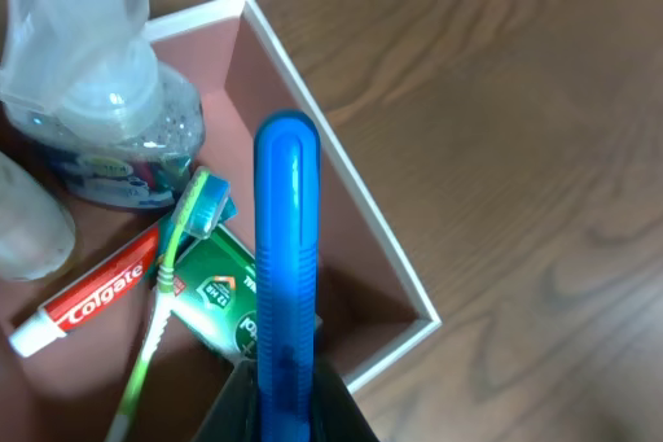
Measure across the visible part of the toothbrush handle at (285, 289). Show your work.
True size ≈ 1.0 cm
Edge pixels: (257, 289), (315, 289)
Size in pixels = 315 - 257 = 58 px
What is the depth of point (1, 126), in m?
0.20
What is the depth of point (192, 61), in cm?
23.8
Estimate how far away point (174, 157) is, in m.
0.18
